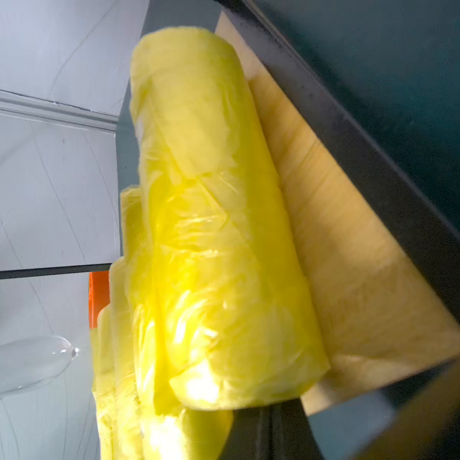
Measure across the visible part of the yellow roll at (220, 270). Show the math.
True size ≈ 13.0 cm
Edge pixels: (158, 31), (256, 405)
Apparent size = sqrt((256 - 158)^2 + (405 - 31)^2) = 387 px
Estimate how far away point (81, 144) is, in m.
0.619
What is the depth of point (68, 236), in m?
0.578
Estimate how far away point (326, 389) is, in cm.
9.9
